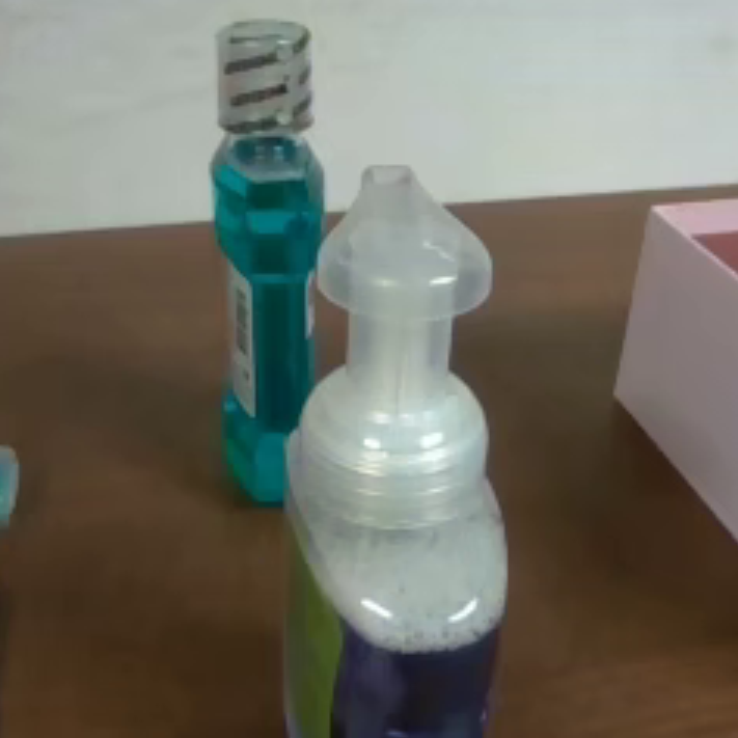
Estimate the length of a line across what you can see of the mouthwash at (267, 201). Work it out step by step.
Physical size ≈ 17.9 cm
Edge pixels: (267, 23), (267, 502)
Size in pixels = 502 − 23 = 479 px
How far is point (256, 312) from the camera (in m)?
0.361
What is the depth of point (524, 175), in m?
0.669
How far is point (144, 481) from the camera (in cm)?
40.6
